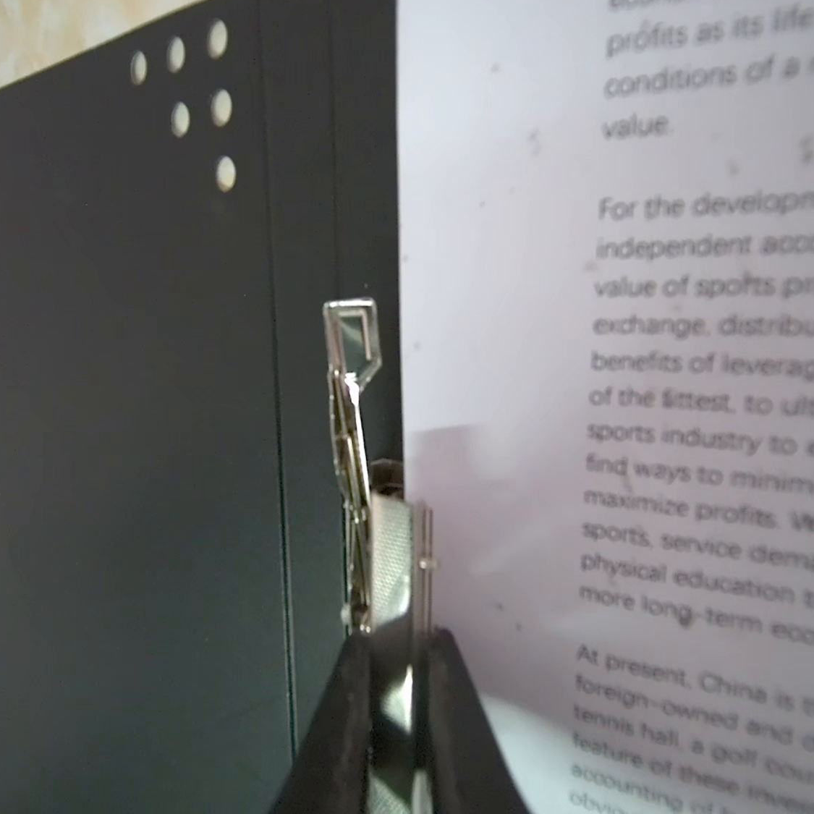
Which way, and how far, should the hand shift sideways to be centered on the metal clip at 352,396? In meters, please. -> left 0.007 m
Tell me whether the hand should shift up or down, as the wrist camera sees it, to point at the metal clip at 352,396. -> up
I want to know how far the metal clip at 352,396 is from the camera. In meters, please. -> ~0.097 m
